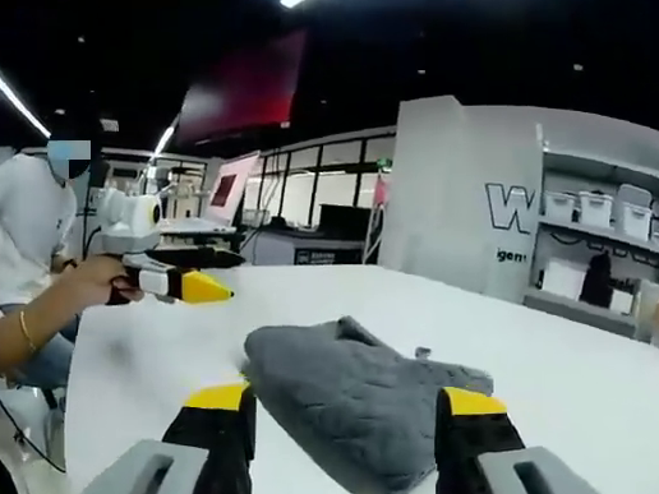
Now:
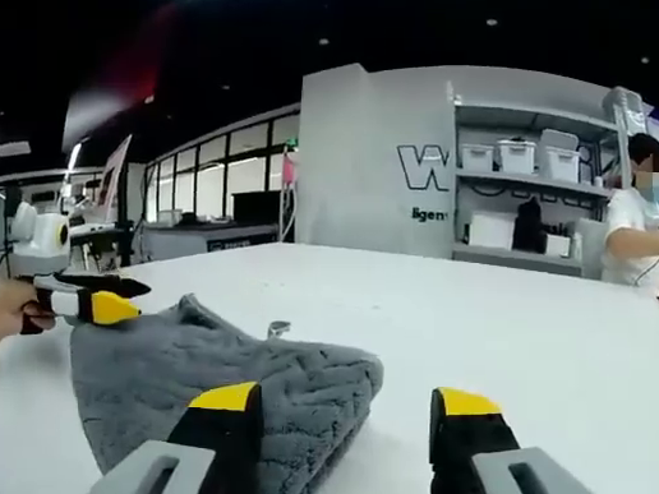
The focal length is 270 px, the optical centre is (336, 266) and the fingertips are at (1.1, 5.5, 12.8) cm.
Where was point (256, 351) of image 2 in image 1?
[411, 367]
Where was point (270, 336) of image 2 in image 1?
[417, 357]
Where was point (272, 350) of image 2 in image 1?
[428, 366]
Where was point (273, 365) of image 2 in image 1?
[432, 376]
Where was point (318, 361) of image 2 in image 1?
[462, 376]
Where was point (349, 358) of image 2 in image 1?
[479, 375]
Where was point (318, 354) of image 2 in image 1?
[460, 371]
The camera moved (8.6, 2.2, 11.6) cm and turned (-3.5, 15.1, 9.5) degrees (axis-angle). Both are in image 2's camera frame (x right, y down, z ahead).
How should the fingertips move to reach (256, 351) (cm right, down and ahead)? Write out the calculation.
Same point in image 1: (411, 367)
Lens distortion: too large to triangulate
Depth by eye ≈ 19.0 cm
Right of the camera ≈ -6.1 cm
Down from the camera ≈ 6.4 cm
Offset = (right, down, depth) − fingertips = (-6.1, 6.4, 19.0) − (1.1, 5.5, 12.8) = (-7.2, 0.9, 6.2) cm
Between the fingers? no
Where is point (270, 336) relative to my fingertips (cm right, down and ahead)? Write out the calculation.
Same point in image 1: (417, 357)
Lens distortion: too large to triangulate
Depth by eye ≈ 21.6 cm
Right of the camera ≈ -5.6 cm
Down from the camera ≈ 5.8 cm
Offset = (right, down, depth) − fingertips = (-5.6, 5.8, 21.6) − (1.1, 5.5, 12.8) = (-6.7, 0.3, 8.8) cm
Between the fingers? no
